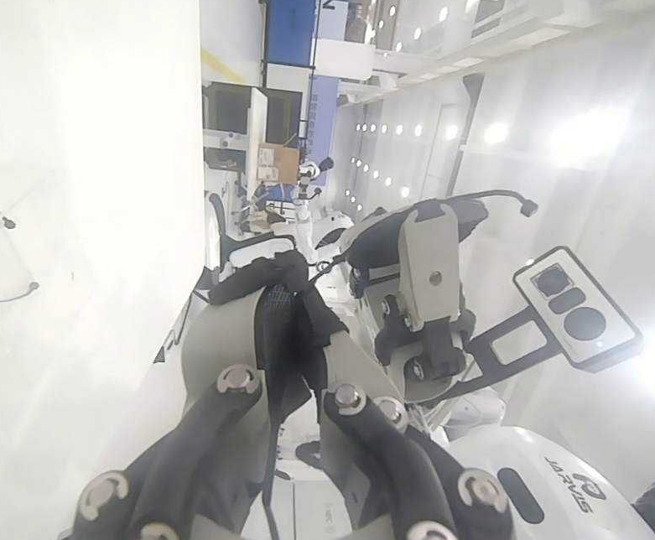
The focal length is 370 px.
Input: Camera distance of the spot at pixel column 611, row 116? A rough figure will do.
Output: Approximately 428 centimeters.
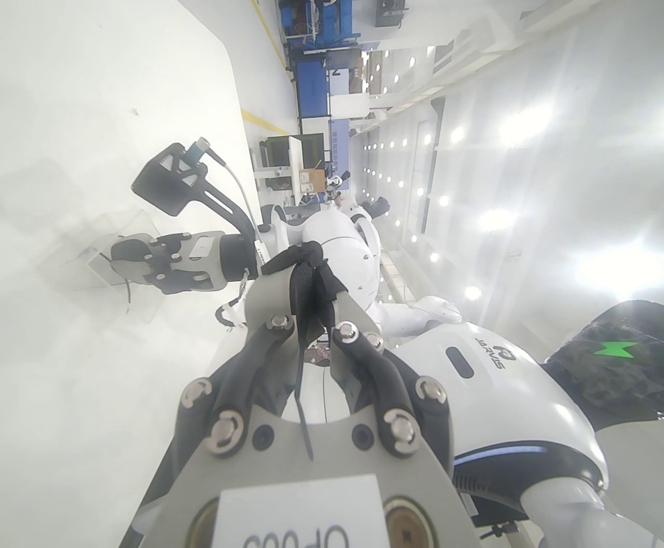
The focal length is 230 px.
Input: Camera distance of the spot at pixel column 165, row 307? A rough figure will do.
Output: Approximately 34 centimeters.
